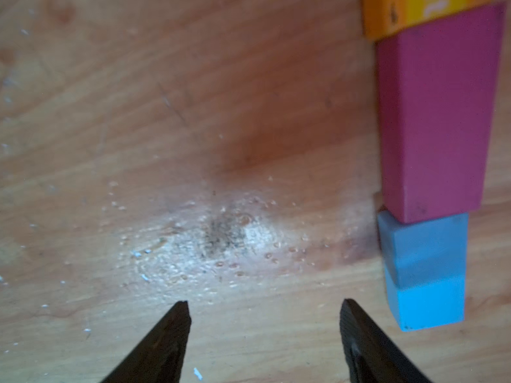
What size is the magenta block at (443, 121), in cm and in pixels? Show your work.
Real size ≈ 6.2 cm
Endpoints: (440, 19), (447, 215)
Apparent size = √((447 − 440)² + (215 − 19)²) = 196 px
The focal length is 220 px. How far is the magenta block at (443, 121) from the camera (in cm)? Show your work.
Distance from the camera = focal length × real size / apparent size = 220 × 6.2 / 196 = 7.0 cm
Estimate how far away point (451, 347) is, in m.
0.132
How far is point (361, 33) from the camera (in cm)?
7.6
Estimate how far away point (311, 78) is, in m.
0.081
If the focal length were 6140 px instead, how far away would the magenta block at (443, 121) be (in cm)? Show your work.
Distance from the camera = focal length × real size / apparent size = 6140 × 6.2 / 196 = 194.2 cm
